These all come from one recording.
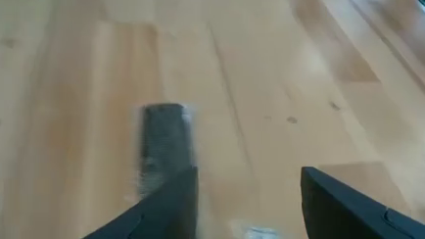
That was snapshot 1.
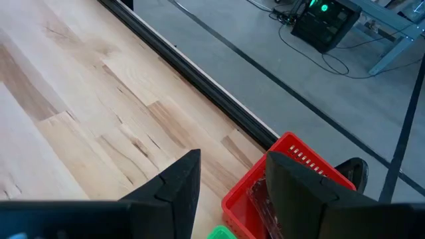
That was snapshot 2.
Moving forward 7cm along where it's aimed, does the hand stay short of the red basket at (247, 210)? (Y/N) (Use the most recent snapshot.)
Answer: Y.
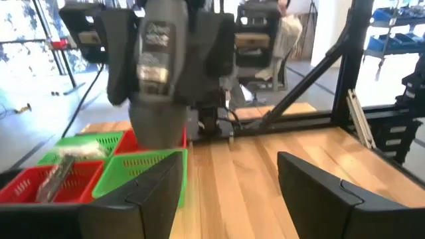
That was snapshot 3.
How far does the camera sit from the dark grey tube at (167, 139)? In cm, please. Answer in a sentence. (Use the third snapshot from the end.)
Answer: I'd estimate 18.5cm.
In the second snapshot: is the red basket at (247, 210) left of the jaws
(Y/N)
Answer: N.
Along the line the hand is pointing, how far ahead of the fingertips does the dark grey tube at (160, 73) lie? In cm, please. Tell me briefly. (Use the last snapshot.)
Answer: 5.4cm more.
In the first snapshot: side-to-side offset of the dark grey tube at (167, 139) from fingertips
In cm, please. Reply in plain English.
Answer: Roughly 4.4cm to the left for the dark grey tube at (167, 139).
